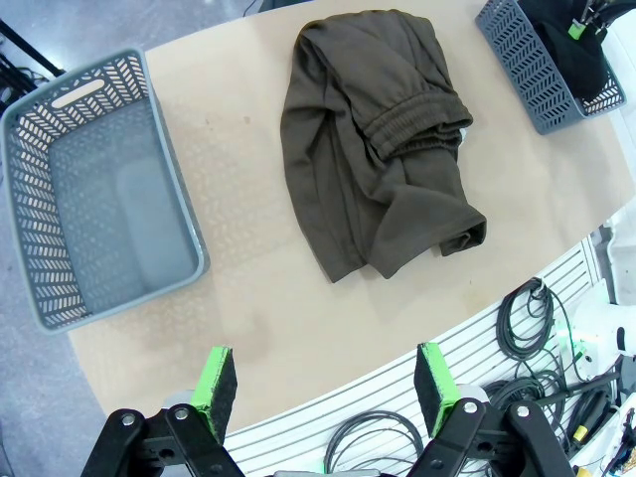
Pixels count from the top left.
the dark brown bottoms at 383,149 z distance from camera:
45.6cm
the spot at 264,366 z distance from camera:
47.2cm
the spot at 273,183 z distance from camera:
49.6cm
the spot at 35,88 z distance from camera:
120.1cm
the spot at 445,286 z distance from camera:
52.3cm
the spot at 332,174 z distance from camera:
49.4cm
